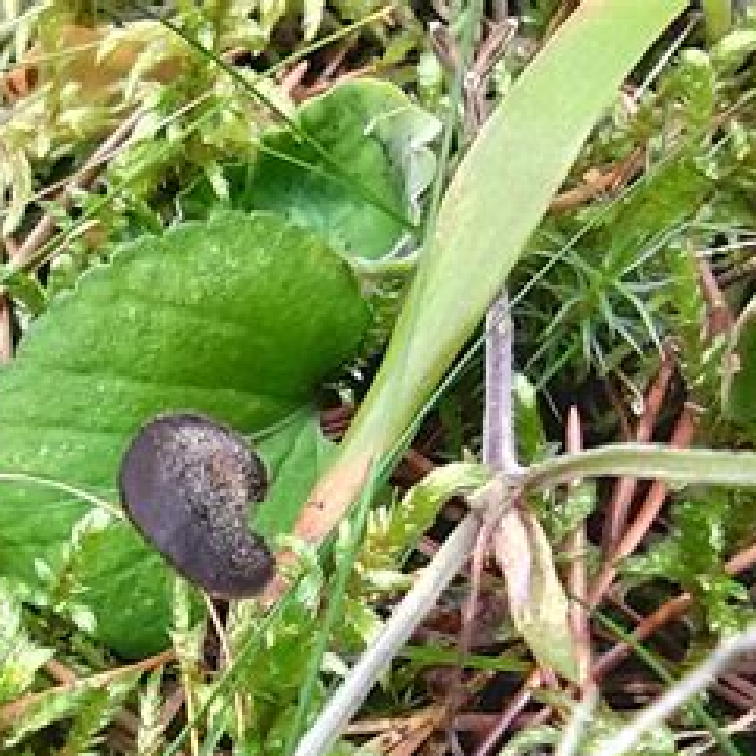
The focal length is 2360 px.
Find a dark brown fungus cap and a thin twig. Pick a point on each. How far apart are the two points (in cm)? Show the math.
Dark brown fungus cap: at (199, 503), depth ≈ 22.6 cm
Thin twig: at (500, 387), depth ≈ 23.6 cm
Gap across the image ≈ 3.2 cm
Depth gap = 23.6 - 22.6 = 1.0 cm
Distance = √(gap across the image² + depth gap²) = √(3.2² + 1.0²) = 3.4 cm
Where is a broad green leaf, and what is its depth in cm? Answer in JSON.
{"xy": [142, 368], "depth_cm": 23.9}
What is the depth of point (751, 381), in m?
0.228
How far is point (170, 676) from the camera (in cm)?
23.6
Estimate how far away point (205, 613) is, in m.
0.232
